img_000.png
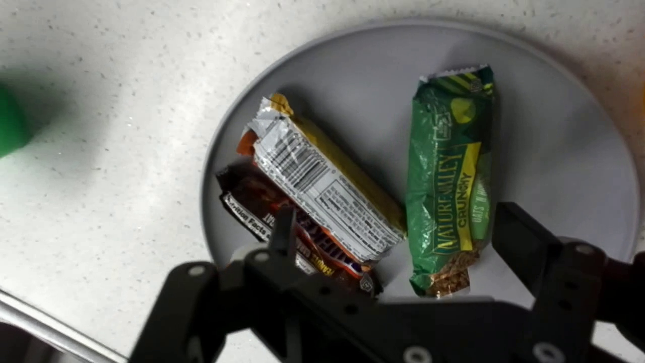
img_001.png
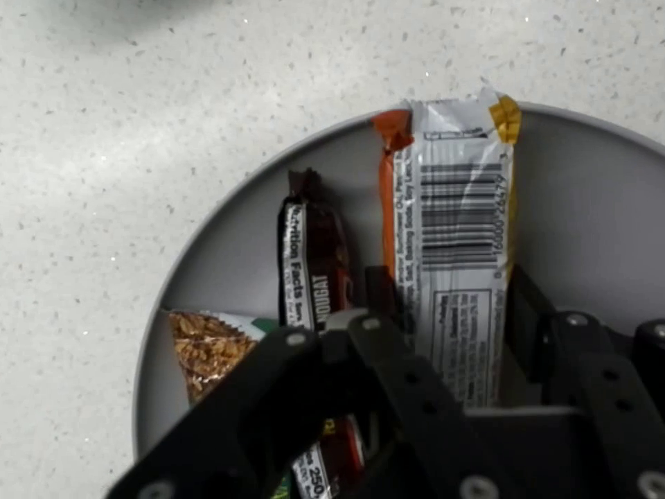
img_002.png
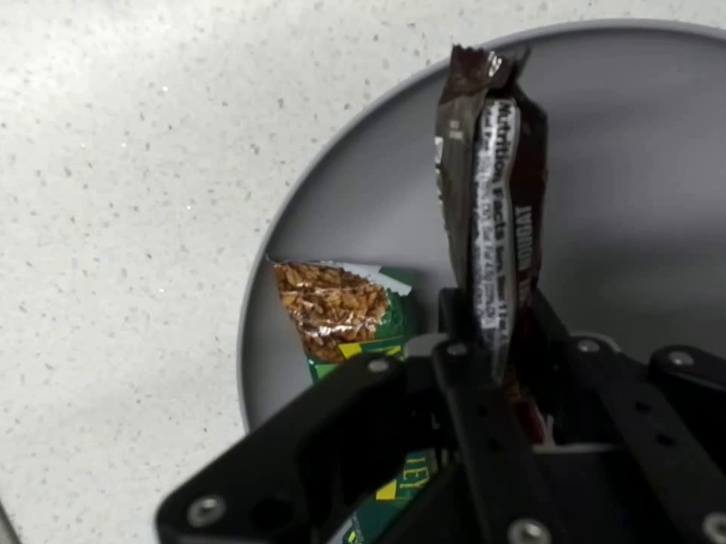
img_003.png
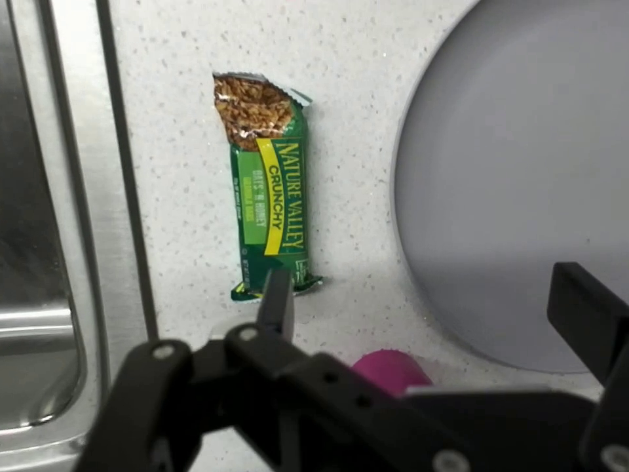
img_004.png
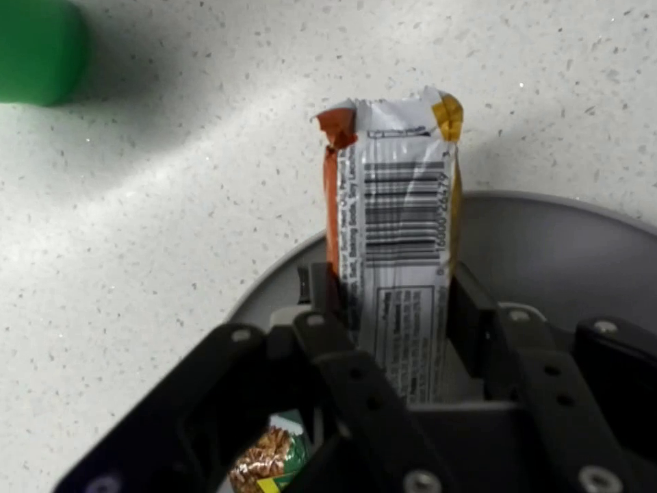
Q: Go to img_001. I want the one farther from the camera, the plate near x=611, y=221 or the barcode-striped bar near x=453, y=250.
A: the plate
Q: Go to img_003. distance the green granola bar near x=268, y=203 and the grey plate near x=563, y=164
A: approximately 18.2 cm
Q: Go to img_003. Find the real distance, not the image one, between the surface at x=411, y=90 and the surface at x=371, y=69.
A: approximately 2.6 cm
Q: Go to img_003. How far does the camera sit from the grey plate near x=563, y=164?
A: approximately 29.1 cm
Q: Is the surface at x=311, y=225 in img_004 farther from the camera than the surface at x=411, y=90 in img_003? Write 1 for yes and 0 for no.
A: 0
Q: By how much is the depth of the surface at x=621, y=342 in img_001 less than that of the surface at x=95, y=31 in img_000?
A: 9.7 cm
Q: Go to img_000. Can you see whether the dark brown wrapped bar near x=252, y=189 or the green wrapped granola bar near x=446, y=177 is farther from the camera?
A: the dark brown wrapped bar
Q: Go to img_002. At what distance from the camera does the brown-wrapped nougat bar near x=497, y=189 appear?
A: approximately 12.9 cm
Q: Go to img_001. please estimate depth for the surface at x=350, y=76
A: approximately 20.2 cm
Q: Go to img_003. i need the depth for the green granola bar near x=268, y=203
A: approximately 27.1 cm
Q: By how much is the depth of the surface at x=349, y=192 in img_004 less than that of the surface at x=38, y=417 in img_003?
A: 17.2 cm
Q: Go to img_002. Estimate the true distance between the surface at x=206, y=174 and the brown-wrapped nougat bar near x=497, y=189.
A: approximately 13.2 cm
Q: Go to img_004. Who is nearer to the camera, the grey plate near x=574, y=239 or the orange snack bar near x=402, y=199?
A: the orange snack bar
